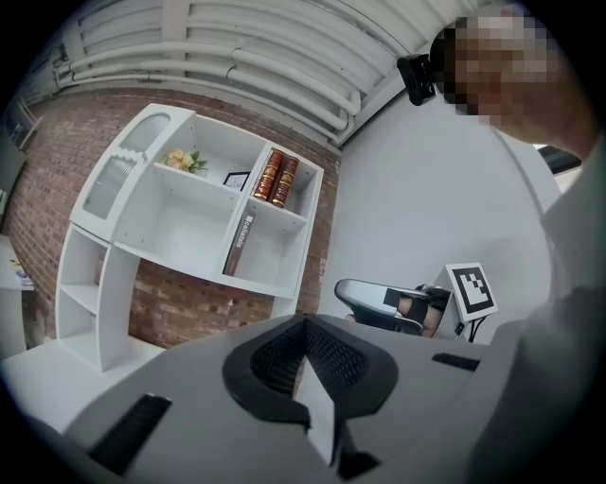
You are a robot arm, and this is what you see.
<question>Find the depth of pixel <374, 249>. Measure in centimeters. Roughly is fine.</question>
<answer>69 centimeters</answer>
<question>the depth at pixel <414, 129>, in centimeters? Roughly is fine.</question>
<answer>59 centimeters</answer>
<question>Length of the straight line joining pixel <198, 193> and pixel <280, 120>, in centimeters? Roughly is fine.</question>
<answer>105 centimeters</answer>
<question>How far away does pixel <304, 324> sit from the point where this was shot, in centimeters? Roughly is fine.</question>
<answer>10 centimeters</answer>
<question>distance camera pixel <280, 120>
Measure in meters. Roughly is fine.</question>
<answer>1.04 meters</answer>
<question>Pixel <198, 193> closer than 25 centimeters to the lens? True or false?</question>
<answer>False</answer>
